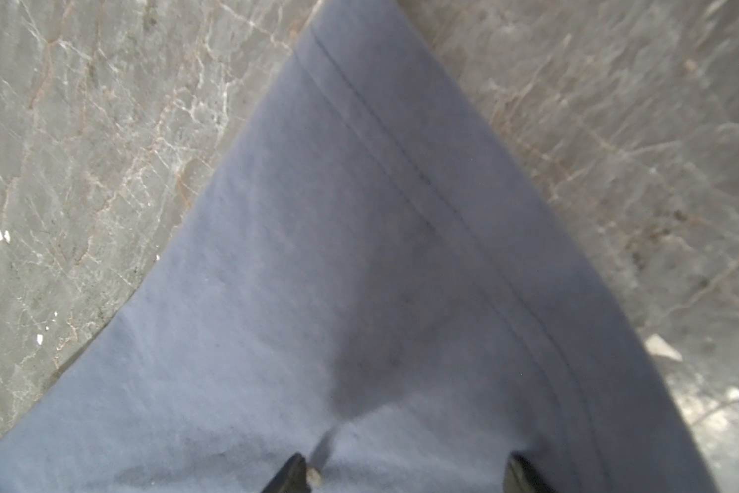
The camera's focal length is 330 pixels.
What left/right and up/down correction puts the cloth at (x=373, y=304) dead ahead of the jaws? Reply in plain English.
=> The lateral and vertical move bringing the gripper in line with the cloth at (x=373, y=304) is 0.4 in to the left and 1.4 in up.
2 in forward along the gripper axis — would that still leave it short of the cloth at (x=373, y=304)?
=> No
